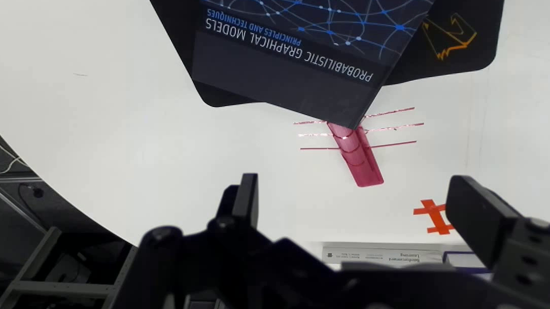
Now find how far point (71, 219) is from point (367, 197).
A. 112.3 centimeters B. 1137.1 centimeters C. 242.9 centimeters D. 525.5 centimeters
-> C
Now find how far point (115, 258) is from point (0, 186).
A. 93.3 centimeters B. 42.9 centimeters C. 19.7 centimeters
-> A
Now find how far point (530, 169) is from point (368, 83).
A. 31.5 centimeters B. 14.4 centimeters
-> A
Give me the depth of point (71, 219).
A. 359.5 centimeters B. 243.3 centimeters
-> B
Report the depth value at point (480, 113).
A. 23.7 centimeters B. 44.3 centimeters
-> B
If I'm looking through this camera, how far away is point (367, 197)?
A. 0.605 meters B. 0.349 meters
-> A
